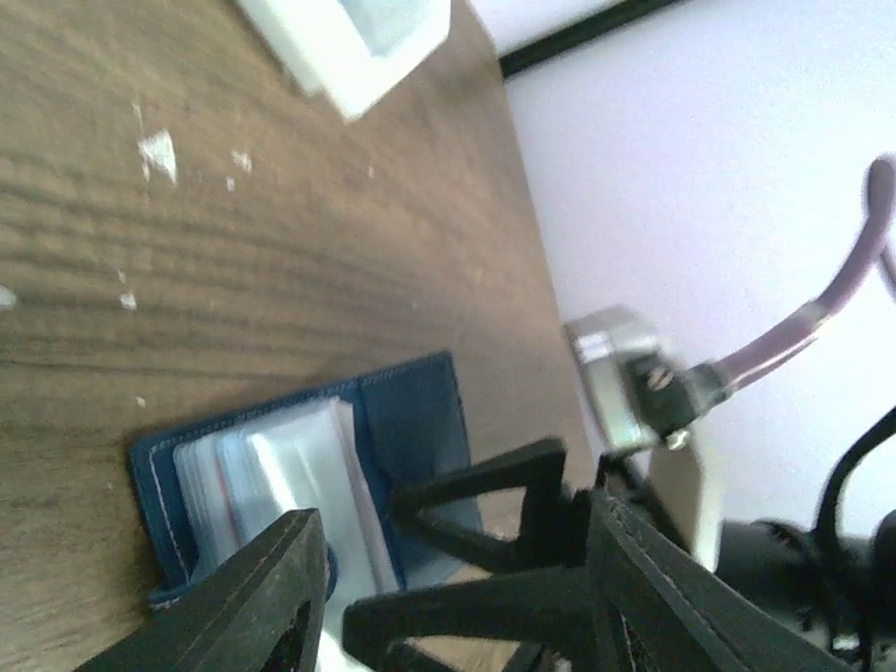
**Question:** Say how far the tool tip is from the card holder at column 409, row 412. Give it in cm.
**Answer:** approximately 17.5cm

